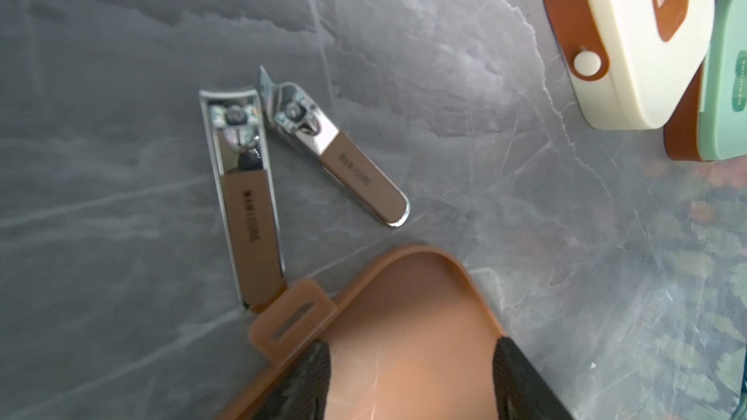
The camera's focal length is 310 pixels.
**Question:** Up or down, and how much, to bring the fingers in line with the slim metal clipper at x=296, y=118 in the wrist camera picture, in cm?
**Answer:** 6.5cm up

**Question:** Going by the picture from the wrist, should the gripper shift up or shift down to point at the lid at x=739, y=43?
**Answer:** Up

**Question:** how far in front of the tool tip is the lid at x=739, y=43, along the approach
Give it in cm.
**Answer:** 16.3cm

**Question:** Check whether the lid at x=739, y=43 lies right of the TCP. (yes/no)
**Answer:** Yes

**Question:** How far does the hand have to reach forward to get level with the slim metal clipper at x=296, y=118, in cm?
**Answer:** 1.8cm

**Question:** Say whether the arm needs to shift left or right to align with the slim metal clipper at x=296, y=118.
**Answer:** Left

